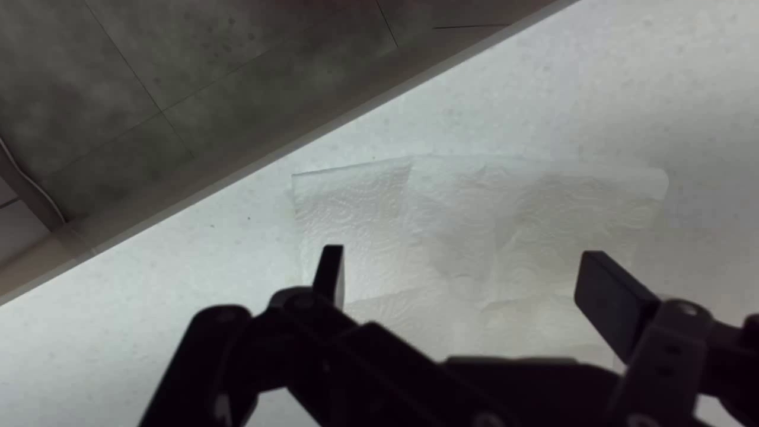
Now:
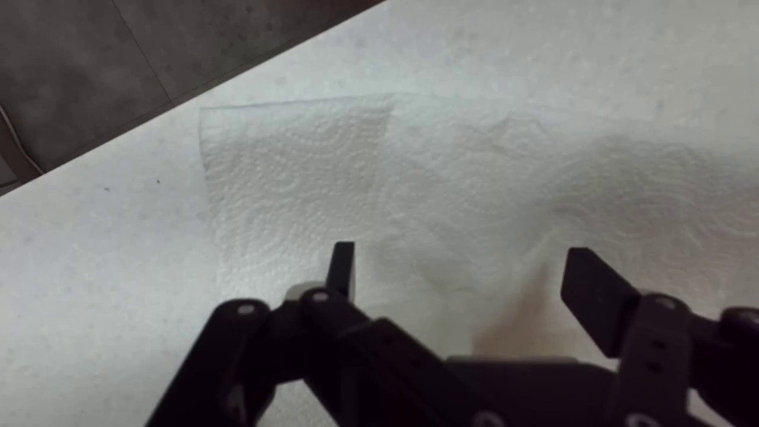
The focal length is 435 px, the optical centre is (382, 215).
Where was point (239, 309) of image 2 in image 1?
on the gripper
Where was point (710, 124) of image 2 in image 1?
[612, 158]
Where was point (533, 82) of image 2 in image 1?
[500, 139]
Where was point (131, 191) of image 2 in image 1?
[229, 226]
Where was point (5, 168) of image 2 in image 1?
[6, 188]
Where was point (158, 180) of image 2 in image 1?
[248, 217]
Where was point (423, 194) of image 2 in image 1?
[431, 214]
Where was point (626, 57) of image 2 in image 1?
[556, 121]
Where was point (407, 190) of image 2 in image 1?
[421, 212]
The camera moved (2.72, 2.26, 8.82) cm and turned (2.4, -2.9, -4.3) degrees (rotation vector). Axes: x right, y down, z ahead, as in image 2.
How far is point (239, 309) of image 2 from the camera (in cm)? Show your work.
Same point in image 1: it moves with the camera, so can't triangulate
Depth ≈ 10.8 cm
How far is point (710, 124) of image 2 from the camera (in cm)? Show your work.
Same point in image 1: (612, 158)
Lens distortion: small
Without the rotation = (612, 158) rotated by (-2.4, 2.9, 4.3) degrees = (643, 194)
Shift in y = 194 − 124 = 70 px
Pixels from centre = 194 − 215 = -21 px
Depth = (focal length × move down − pixels from centre × move ahead) / shift = (435 × 2.26 − (-21) × 8.82) / 70 = (983.1 − (-185.22)) / 70 = 1168.32 / 70 = 16.7 cm
